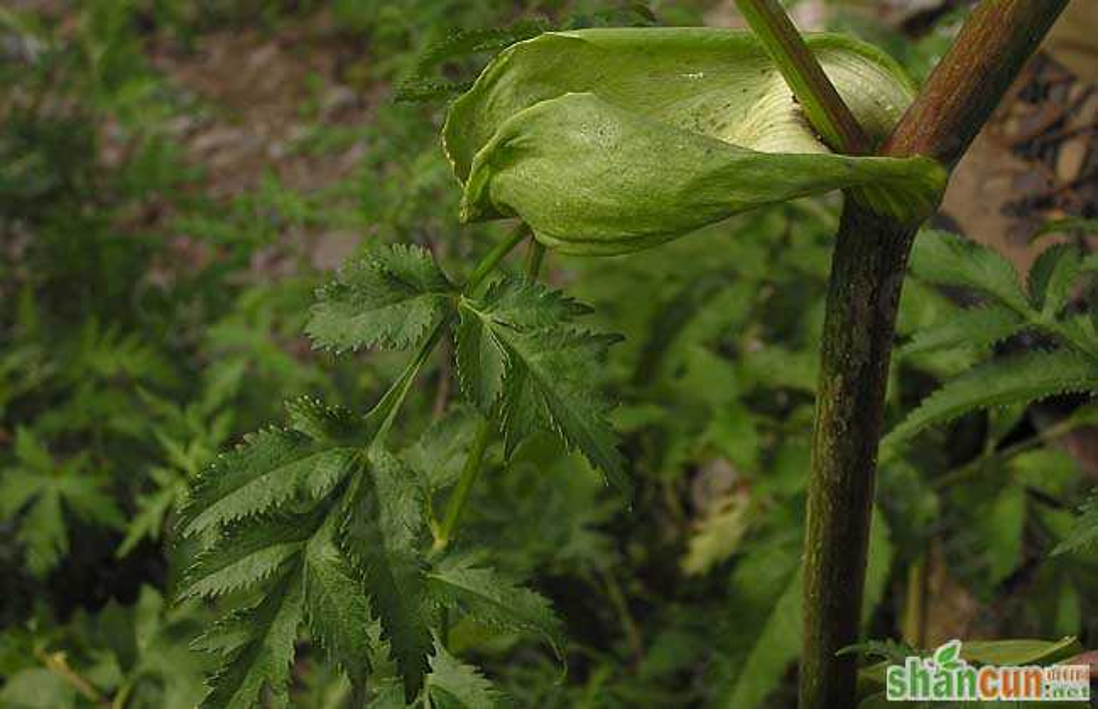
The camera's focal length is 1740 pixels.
For this image, determine the depth of the serrated leaf @ (392, 559).
31.4 centimetres
In this image, is the inflated leaf sheath narrower than 7 centimetres?
yes
What's larger, the serrated leaf @ (392, 559) or the inflated leaf sheath?
the inflated leaf sheath
How far from the inflated leaf sheath @ (666, 134) is the serrated leaf @ (392, 559)?
9.0 centimetres
